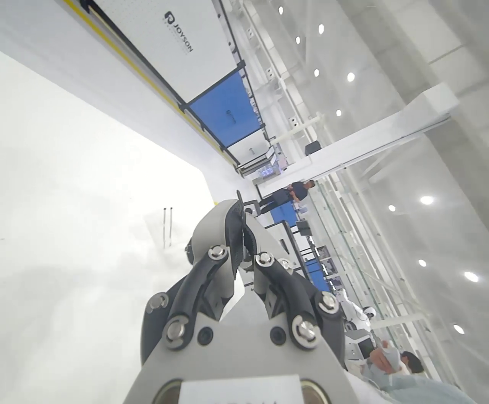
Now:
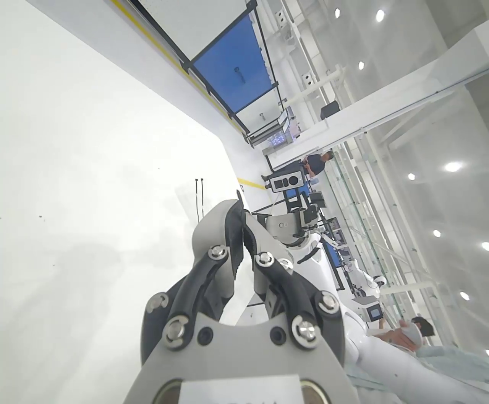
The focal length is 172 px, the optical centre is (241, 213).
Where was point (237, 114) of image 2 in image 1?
[228, 148]
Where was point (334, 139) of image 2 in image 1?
[317, 172]
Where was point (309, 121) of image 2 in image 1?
[296, 156]
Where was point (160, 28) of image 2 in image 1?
[161, 77]
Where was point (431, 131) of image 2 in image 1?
[405, 167]
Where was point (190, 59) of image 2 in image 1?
[186, 102]
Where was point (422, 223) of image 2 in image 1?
[408, 253]
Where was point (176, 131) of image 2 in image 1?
[156, 167]
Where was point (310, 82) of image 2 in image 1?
[296, 124]
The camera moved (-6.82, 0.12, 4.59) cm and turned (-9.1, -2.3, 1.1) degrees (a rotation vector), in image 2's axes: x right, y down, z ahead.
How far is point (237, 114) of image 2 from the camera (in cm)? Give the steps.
Match in image 1: (228, 148)
Lens distortion: small
Corrected for the turn = (228, 148) rotated by (9.1, 2.3, -1.1) degrees = (233, 115)
Parallax in x = 233 − 237 = -4 px, too small to triangulate
Estimated depth ≈ 296.6 cm
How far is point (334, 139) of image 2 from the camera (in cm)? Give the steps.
Match in image 1: (317, 172)
Lens distortion: small
Corrected for the turn = (317, 172) rotated by (9.1, 2.3, -1.1) degrees = (329, 139)
Parallax in x = 329 − 334 = -5 px, too small to triangulate
Estimated depth ≈ 314.4 cm
